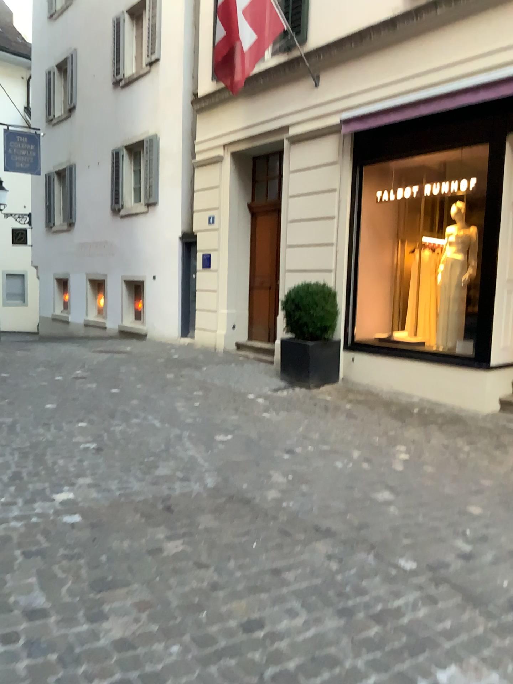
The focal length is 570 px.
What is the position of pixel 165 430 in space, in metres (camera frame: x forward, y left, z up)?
(4.73, 0.75, -0.80)

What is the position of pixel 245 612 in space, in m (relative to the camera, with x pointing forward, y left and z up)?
(2.24, 0.04, -1.09)

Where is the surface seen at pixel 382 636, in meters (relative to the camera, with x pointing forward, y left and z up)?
(2.17, -0.48, -1.15)

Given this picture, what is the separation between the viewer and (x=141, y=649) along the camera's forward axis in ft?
6.41

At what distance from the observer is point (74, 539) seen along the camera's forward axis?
2.68 m

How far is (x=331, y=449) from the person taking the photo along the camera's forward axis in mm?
4609

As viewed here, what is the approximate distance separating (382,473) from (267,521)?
1.35 metres

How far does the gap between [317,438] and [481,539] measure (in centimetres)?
186

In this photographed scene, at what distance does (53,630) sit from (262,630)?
75cm

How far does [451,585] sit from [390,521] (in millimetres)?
708

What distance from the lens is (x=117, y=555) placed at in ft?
8.44

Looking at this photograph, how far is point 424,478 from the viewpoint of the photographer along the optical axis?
415 cm

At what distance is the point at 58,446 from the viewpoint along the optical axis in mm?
4016

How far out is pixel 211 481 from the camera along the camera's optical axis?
368 cm

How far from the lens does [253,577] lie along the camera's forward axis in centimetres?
251

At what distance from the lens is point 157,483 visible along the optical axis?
3.53 metres
